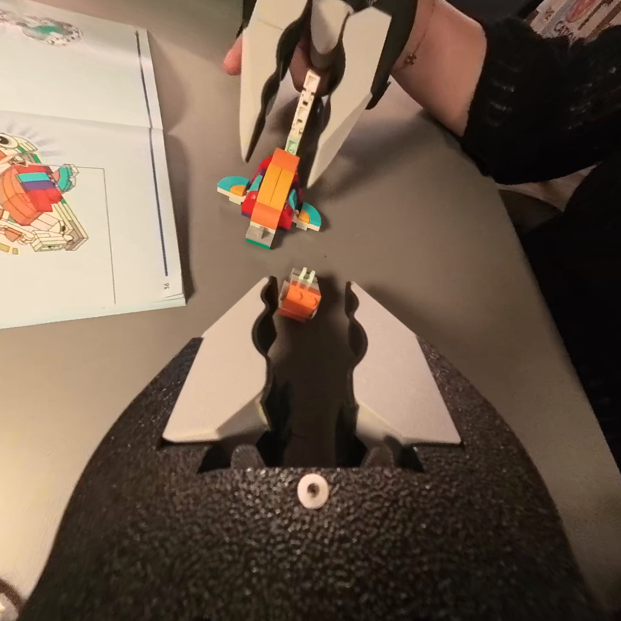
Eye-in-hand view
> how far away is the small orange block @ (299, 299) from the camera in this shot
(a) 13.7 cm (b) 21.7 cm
a
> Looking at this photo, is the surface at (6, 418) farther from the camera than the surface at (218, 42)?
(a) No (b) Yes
a
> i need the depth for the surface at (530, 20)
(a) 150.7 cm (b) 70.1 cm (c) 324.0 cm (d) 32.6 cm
c
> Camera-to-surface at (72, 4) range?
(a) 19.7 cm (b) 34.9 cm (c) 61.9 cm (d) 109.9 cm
a
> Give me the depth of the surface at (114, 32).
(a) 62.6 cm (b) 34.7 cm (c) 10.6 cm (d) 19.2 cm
d
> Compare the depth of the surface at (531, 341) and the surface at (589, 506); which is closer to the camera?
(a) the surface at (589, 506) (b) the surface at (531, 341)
a
